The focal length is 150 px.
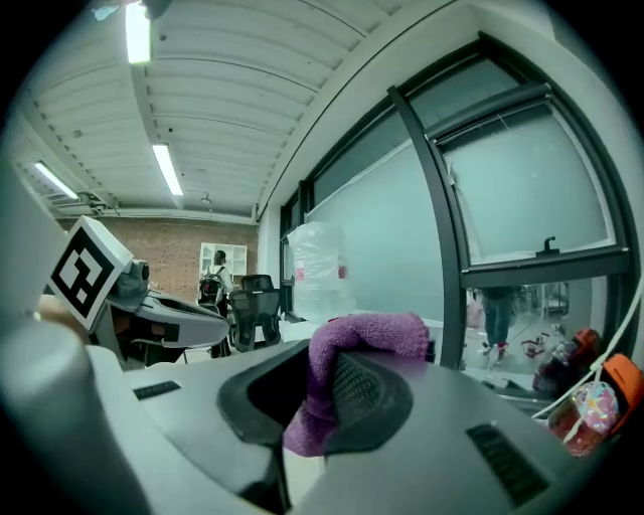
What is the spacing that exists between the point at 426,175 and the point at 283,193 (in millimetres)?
2340

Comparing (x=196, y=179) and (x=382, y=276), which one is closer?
(x=382, y=276)

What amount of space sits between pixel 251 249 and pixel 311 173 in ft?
7.53

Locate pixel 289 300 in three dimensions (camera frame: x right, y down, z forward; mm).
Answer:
(-594, 665, 2645)

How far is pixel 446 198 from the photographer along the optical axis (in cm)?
60.4

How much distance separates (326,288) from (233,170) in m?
2.60

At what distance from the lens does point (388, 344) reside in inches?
3.26

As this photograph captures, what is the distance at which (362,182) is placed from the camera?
1212 mm

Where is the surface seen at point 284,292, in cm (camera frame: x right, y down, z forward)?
(-68.4, 52.1, 264.7)

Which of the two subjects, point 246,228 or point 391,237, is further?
point 246,228

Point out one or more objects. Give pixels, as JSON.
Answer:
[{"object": "brick wall", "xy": [176, 265]}, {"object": "ribbed ceiling", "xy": [243, 96]}]

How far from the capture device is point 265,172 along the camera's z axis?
7.360ft

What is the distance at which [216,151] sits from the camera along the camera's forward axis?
1.57m

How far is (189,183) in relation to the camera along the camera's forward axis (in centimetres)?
203.8

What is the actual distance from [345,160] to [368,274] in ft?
4.18

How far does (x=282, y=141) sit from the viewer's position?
1.66 m

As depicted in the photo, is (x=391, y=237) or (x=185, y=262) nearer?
(x=391, y=237)

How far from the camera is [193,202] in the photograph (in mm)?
2570
